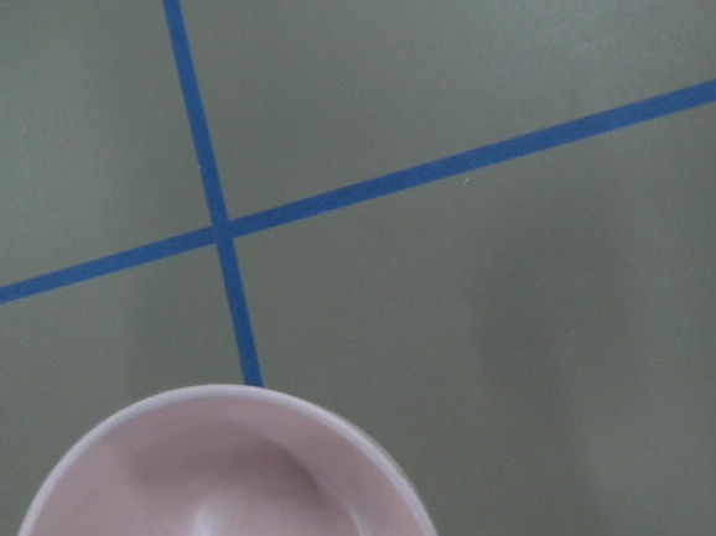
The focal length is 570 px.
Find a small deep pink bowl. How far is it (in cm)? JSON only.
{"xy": [207, 489], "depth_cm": 20.1}
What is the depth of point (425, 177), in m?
0.279
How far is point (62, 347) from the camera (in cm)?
31.5
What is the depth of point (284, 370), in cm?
28.8
